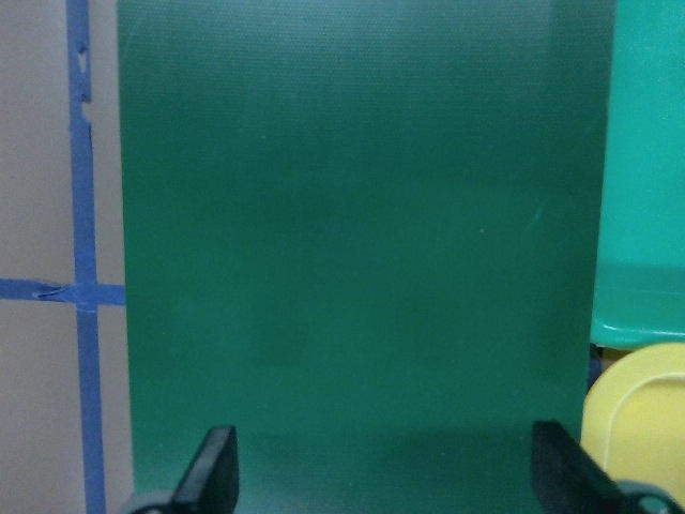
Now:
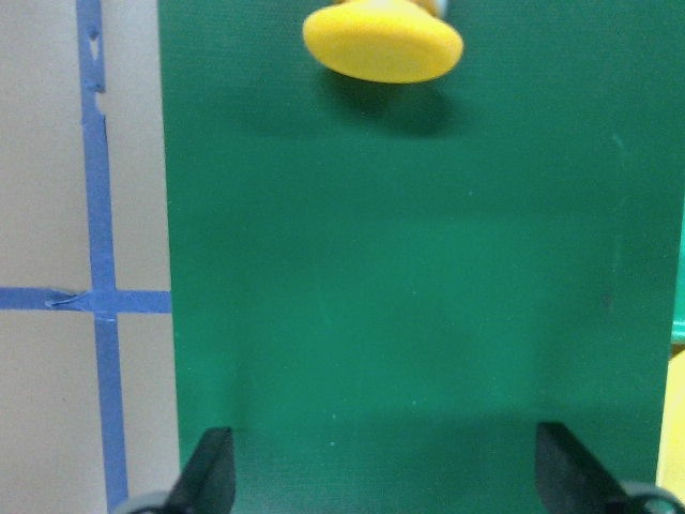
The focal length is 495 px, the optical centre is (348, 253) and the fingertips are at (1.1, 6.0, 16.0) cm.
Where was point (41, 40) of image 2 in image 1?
[34, 52]
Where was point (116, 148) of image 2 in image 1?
[100, 154]
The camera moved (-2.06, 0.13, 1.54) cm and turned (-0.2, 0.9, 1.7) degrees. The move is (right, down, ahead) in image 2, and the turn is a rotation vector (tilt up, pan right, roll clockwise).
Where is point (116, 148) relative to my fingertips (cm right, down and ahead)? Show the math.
Same point in image 1: (100, 154)
Lens distortion: small
With the camera's turn undone = (100, 154) rotated by (0.2, -0.9, -1.7) degrees = (87, 159)
Parallax in x = 87 - 116 = -29 px
Pixels from centre = 87 - 348 = -261 px
Depth = (focal length * move right - pixels from centre * move ahead) / parallax = (495 * (-2.06) - (-261) * 1.54) / (-29) = (-1019.7 - (-401.94)) / (-29) = -617.76 / (-29) = 21.3 cm
Right of the camera = (x - centre x) * depth / focal length = (116 - 348) * 21.3 / 495 = -10.0 cm
Down from the camera = (y - centre y) * depth / focal length = (148 - 253) * 21.3 / 495 = -4.5 cm
From the fingertips = (right, down, depth) - fingertips = (-10.0, -4.5, 21.3) - (1.1, 6.0, 16.0) = (-11.1, -10.5, 5.3) cm
If I closed now, would that point be between the fingertips? no
